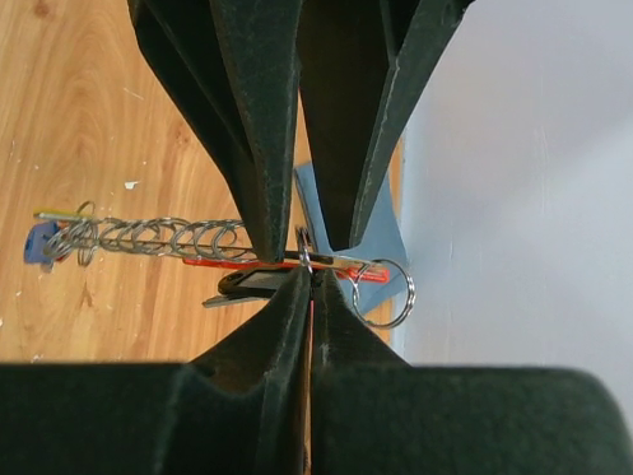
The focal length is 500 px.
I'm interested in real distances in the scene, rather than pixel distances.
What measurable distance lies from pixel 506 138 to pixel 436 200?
0.499 ft

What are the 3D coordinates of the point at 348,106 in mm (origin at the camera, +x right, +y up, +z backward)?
(9, 35, -132)

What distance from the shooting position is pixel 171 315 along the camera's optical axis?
0.53 metres

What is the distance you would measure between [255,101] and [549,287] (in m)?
0.69

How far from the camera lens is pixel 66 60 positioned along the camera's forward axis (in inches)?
18.00

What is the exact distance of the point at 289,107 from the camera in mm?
111

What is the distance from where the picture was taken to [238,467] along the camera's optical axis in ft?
0.17

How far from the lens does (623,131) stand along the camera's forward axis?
0.66 metres

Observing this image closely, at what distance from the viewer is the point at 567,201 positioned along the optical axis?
0.70 m

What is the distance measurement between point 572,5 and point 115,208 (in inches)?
28.65

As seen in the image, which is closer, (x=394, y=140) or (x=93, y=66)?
(x=394, y=140)

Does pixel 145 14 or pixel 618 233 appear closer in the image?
pixel 145 14

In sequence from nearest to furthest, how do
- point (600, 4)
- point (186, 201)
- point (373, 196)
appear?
1. point (373, 196)
2. point (186, 201)
3. point (600, 4)

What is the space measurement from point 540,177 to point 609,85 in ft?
0.52

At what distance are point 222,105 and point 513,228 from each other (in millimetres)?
696

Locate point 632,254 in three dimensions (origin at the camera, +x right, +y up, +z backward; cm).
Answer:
(41.3, -2.2, -63.0)

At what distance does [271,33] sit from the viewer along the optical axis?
0.09 metres

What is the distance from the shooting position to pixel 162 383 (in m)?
0.03

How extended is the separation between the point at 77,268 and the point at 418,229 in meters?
0.56

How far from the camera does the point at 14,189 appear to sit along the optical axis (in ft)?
1.39

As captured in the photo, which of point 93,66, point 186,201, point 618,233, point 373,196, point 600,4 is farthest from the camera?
point 600,4

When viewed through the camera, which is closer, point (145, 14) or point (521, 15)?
point (145, 14)

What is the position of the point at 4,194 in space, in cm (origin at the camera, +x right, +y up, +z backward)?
(-25.9, 3.6, -41.7)
